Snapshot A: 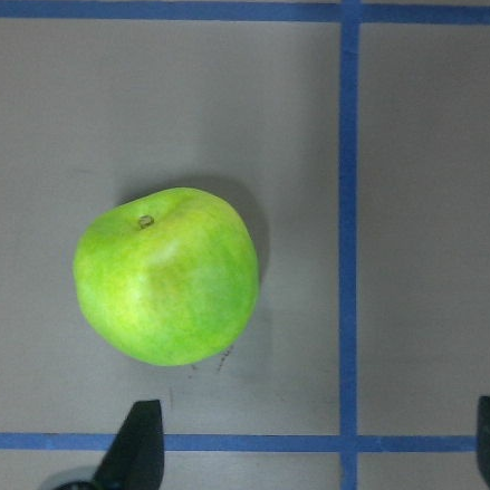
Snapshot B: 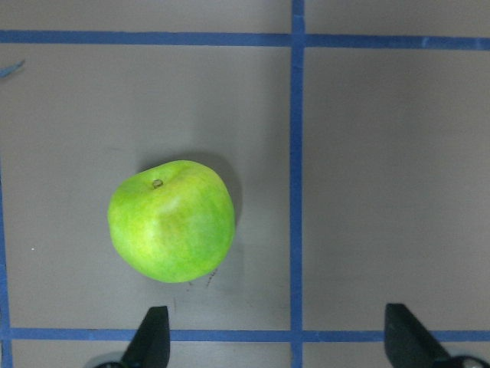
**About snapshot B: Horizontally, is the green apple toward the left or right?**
Left

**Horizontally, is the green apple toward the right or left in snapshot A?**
Left

